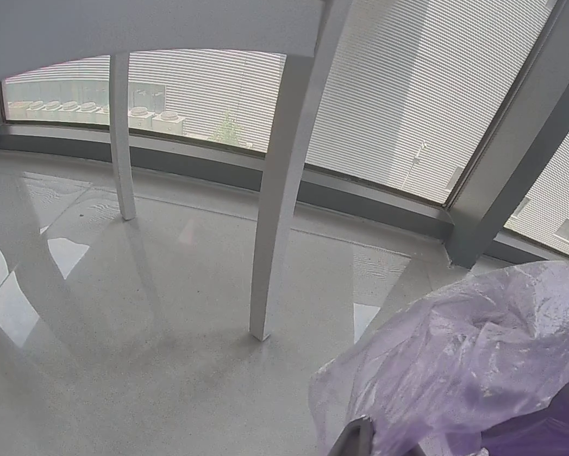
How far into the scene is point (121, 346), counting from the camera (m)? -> Roughly 0.356 m from the viewpoint.
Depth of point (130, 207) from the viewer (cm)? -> Around 54.5 cm.
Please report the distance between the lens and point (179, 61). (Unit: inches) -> Point (179, 61) sits about 24.0 in away.
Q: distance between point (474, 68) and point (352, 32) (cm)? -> Roughly 26.9 cm in a straight line.
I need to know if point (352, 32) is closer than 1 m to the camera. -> yep
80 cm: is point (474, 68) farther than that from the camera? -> nope
